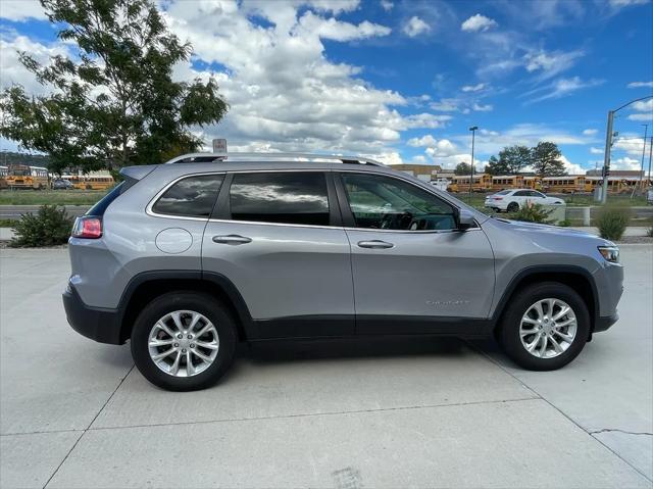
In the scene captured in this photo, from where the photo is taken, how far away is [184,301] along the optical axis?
334 cm

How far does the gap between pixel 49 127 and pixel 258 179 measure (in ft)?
23.7

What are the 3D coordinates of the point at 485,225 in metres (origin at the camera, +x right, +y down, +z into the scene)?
(1.32, -0.16, 3.73)

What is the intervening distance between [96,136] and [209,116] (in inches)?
90.8

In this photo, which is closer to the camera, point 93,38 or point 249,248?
point 249,248

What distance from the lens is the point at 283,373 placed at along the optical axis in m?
3.80

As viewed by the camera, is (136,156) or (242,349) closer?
(242,349)

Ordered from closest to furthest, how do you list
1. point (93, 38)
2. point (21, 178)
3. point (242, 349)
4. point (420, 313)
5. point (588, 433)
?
point (588, 433), point (420, 313), point (242, 349), point (93, 38), point (21, 178)

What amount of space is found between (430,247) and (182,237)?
75.8 inches

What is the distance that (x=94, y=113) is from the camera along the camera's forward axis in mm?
8984

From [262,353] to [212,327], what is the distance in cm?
96

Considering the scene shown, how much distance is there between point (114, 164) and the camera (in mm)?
9805

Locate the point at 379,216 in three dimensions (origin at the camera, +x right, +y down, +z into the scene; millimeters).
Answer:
(446, -234, 3787)

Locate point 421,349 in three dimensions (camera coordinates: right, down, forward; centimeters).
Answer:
(93, 102, 433)

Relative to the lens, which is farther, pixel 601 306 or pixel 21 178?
pixel 21 178

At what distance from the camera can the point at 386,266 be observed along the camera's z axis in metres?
3.53

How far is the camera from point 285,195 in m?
3.60

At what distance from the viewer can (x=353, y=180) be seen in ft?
12.2

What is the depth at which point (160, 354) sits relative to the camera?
11.1 feet

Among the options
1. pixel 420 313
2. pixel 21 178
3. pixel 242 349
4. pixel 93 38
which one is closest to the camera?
pixel 420 313

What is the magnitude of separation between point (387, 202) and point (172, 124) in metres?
7.34

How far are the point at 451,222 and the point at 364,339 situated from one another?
1559 millimetres

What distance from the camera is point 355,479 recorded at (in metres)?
2.47
